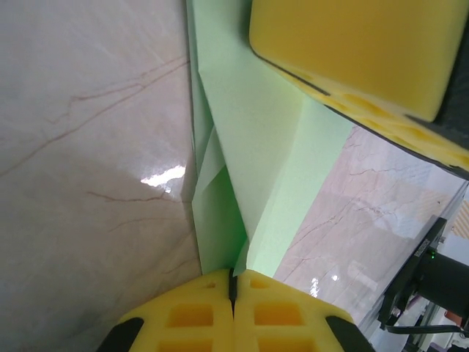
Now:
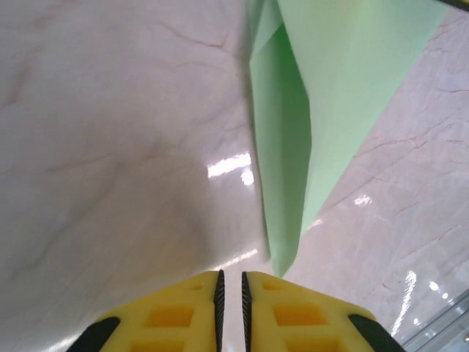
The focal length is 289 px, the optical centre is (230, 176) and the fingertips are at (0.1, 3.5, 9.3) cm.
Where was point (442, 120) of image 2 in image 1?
[354, 196]
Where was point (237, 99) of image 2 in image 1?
[180, 239]
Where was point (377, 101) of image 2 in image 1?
[307, 199]
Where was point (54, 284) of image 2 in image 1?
out of view
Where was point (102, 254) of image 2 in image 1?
out of view
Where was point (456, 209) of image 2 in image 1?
[362, 257]
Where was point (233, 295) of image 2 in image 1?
out of view
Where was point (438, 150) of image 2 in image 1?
[351, 219]
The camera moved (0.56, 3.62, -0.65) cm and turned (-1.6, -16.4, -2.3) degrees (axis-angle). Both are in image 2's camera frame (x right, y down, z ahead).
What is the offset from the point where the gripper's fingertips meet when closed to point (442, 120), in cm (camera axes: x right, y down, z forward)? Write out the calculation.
Match in image 1: (354, 196)
Lens distortion: small
Corrected for the turn = (354, 196) rotated by (1.6, 16.4, 2.3) degrees = (468, 199)
Parallax in y = 199 − 120 = 79 px
Pixels from centre = 199 − 176 = 23 px
Depth = (focal length × move down − pixels from centre × move ahead) ÷ parallax = (289 × 3.62 − 23 × (-0.65)) ÷ 79 = (1046.18 − (-14.95)) ÷ 79 = 1061.13 ÷ 79 = 13.4 cm
Right of the camera ≈ 10.0 cm
Down from the camera ≈ -2.7 cm
From the fingertips = (right, down, depth) − fingertips = (10.0, -2.7, 13.4) − (0.1, 3.5, 9.3) = (9.9, -6.2, 4.1) cm
Between the fingers? no
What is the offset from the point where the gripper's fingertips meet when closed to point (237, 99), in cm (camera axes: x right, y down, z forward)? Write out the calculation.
Match in image 1: (180, 239)
Lens distortion: small
Corrected for the turn = (180, 239) rotated by (1.6, 16.4, 2.3) degrees = (261, 230)
Parallax in y = 230 − 99 = 131 px
Pixels from centre = 230 − 176 = 54 px
Depth = (focal length × move down − pixels from centre × move ahead) ÷ parallax = (289 × 3.62 − 54 × (-0.65)) ÷ 131 = (1046.18 − (-35.1)) ÷ 131 = 1081.28 ÷ 131 = 8.3 cm
Right of the camera = (x − centre x) × depth ÷ focal length = (237 − 230) × 8.3 ÷ 289 = 0.2 cm
Down from the camera = (y − centre y) × depth ÷ focal length = (99 − 176) × 8.3 ÷ 289 = -2.2 cm
From the fingertips = (right, down, depth) − fingertips = (0.2, -2.2, 8.3) − (0.1, 3.5, 9.3) = (0.1, -5.7, -1.0) cm
Between the fingers? no
